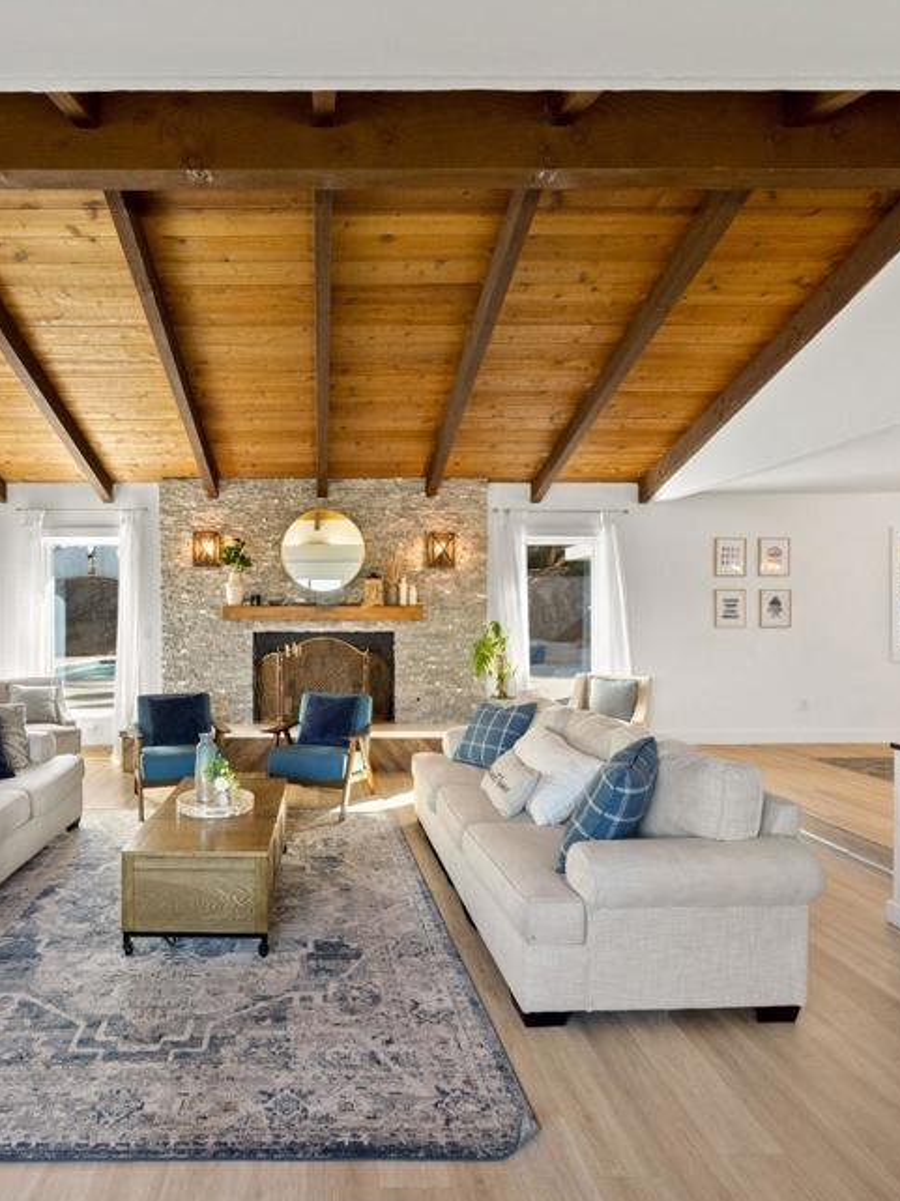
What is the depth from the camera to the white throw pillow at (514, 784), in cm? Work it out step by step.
Edge pixels: (534, 769), (497, 812)
Actual size parallel to the image plane ≈ 26.1 cm
Apparent size = √((534 − 497)² + (812 − 769)²) = 57 px
Focal length ≈ 860 px
Depth = focal length × actual size / apparent size = 860 × 26.1 / 57 = 393.8 cm
